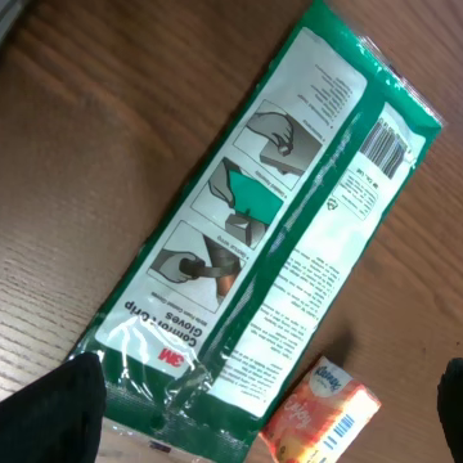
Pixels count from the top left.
State whether the green pack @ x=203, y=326 appears left or right of the gripper.
left
I want to know how far the green pack is from the camera. [mm]
266
